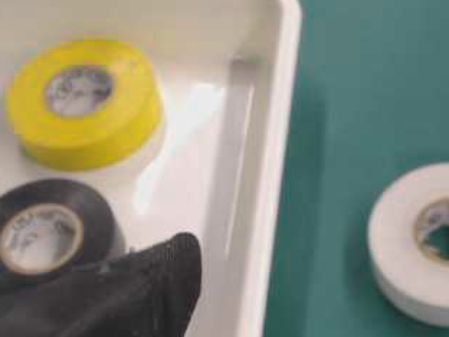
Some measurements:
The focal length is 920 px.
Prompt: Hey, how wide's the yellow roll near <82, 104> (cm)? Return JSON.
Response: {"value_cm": 7.3}

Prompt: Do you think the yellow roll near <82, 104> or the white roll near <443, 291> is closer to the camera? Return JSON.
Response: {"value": "white roll"}

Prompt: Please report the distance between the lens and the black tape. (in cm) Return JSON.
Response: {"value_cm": 39.9}

